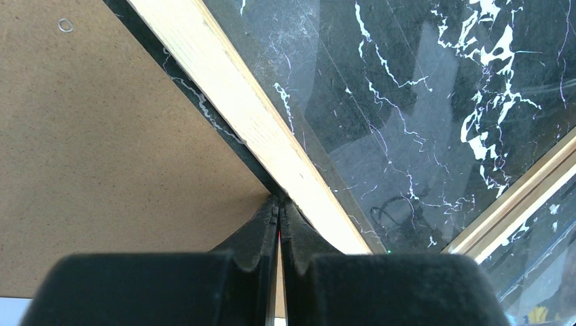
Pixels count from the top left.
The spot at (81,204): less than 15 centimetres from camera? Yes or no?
Yes
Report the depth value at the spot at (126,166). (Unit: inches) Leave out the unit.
4.4
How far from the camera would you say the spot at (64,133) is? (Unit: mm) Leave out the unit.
98
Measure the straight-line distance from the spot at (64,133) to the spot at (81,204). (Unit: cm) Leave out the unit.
2.9
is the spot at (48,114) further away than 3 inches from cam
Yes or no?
Yes
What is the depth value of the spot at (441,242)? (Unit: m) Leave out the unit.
0.249
